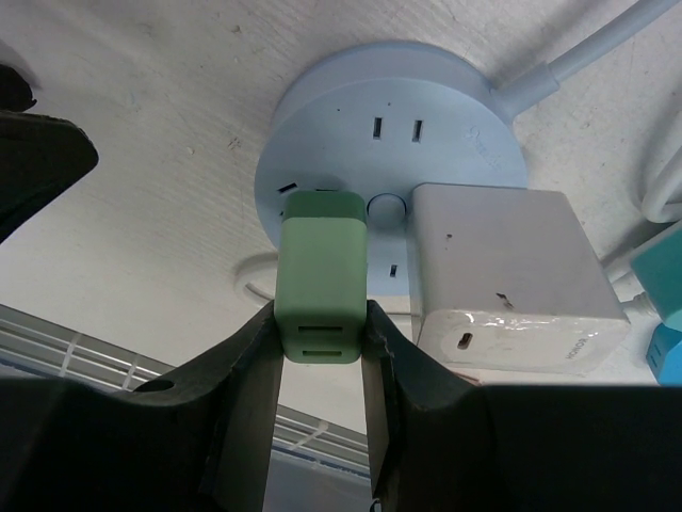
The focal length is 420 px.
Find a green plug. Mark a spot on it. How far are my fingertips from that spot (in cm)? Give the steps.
Where the fingertips would meet: pixel (323, 309), depth: about 14.9 cm
Green plug: pixel (321, 296), depth: about 11.7 cm
Ahead = object depth - fingertip depth = 11.7 - 14.9 = -3.2 cm
Right of the fingertips: about 0.1 cm
Down from the fingertips: about -0.7 cm
Distance = sqrt(ahead^2 + right^2 + down^2) = sqrt((-3.2)^2 + 0.1^2 + (-0.7)^2) = 3.3 cm
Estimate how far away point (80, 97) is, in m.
0.161
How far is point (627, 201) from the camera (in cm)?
17.8
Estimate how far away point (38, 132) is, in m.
0.105
